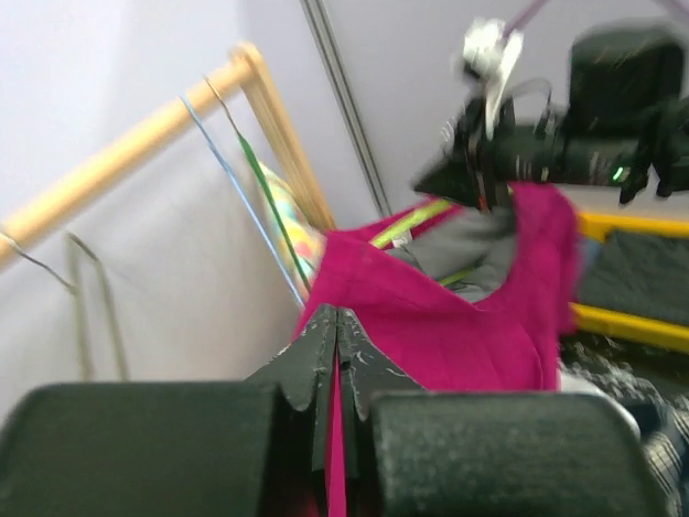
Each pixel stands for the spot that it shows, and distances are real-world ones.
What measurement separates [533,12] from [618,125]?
1.459 ft

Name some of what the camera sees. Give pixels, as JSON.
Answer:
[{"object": "skirt", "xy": [453, 325]}]

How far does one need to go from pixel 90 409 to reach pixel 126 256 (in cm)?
68.0

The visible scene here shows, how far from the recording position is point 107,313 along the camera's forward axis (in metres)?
0.63

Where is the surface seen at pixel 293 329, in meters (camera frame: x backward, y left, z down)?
(-0.964, 0.114, 0.158)

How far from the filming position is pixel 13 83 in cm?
50.9

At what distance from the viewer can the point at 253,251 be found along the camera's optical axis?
0.83 m

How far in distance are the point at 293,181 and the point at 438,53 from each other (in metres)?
0.37

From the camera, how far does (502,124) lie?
0.37 m

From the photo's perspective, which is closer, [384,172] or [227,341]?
[227,341]

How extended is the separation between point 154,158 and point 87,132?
0.320ft

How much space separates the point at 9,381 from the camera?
541mm

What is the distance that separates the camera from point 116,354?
0.65 metres

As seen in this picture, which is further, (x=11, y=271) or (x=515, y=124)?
(x=11, y=271)

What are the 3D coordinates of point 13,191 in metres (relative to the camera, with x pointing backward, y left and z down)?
(-0.522, 0.406, -0.083)

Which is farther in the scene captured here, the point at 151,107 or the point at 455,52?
the point at 455,52

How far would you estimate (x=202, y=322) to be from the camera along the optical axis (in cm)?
76.4

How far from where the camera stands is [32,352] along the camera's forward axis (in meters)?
0.56
